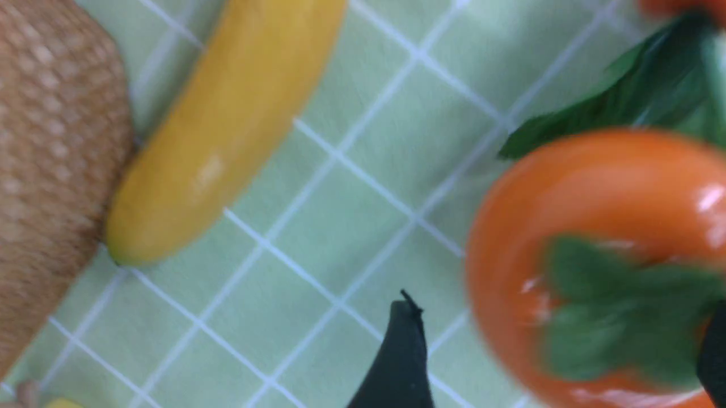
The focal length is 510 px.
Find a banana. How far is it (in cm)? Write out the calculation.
Pixel: (226, 124)
Opposite edges: (176, 99), (270, 153)
Apparent span = sqrt((270 - 176)^2 + (153 - 99)^2) = 108 px
True span: about 3.4 cm
Depth = focal length * true span / apparent span = 510 * 3.4 / 108 = 16.1 cm
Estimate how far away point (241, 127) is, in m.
0.16
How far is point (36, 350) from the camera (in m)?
0.22
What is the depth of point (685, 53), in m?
0.13
